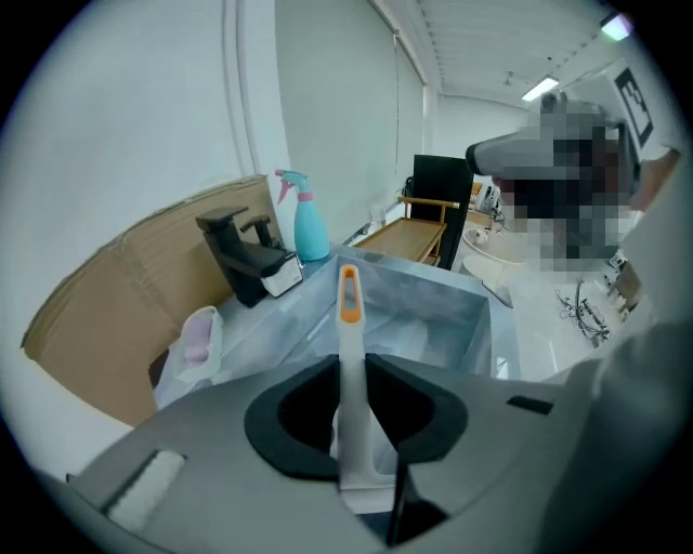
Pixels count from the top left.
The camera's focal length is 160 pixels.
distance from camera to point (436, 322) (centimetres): 34.1
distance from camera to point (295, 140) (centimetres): 52.9
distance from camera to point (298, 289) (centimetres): 30.6
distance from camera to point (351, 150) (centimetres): 86.2
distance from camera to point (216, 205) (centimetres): 23.9
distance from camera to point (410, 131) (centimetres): 176.5
